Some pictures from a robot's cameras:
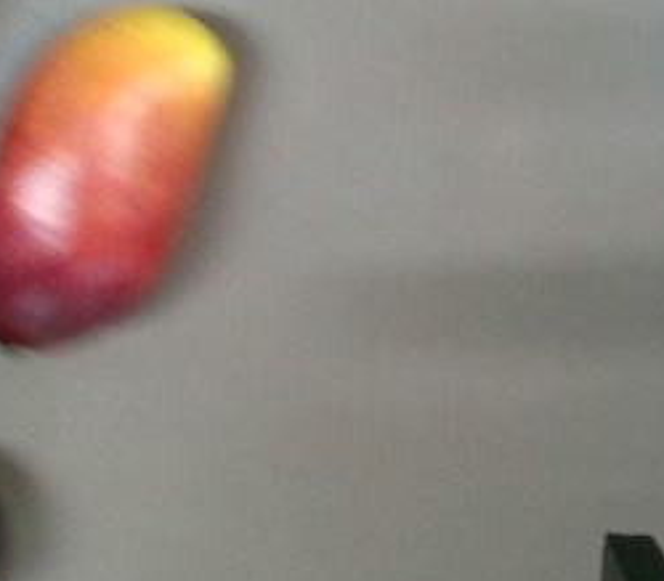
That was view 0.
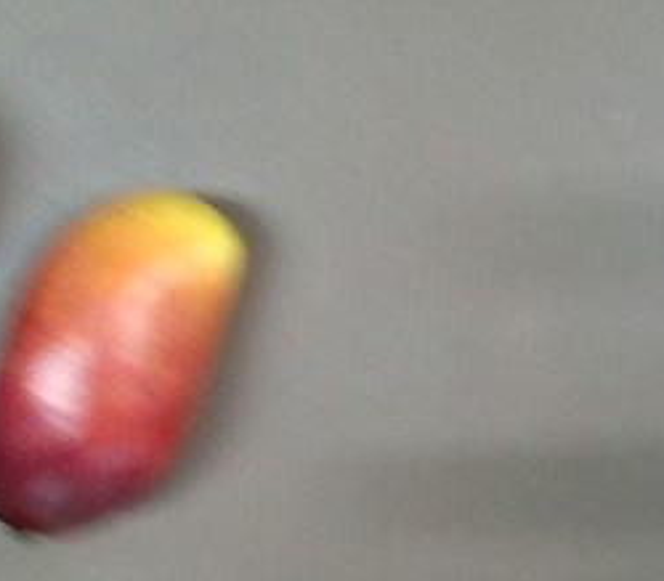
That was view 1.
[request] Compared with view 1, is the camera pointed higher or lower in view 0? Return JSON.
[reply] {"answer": "lower"}
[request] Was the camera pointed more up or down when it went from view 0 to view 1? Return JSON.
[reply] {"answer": "up"}
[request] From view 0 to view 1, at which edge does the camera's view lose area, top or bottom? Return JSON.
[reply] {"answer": "bottom"}
